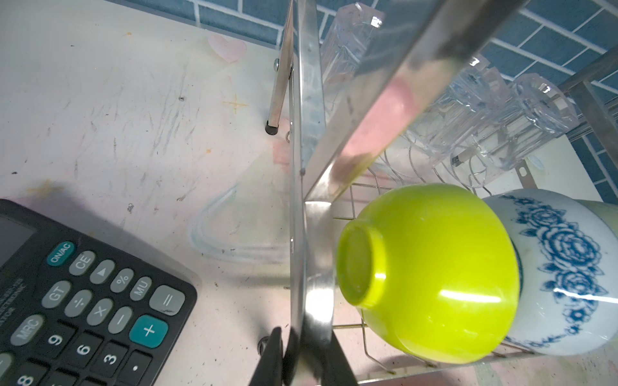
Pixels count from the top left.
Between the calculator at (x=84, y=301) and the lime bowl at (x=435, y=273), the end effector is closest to the lime bowl.
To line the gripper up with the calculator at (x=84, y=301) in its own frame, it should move 15.1 cm to the left and 3.3 cm down.
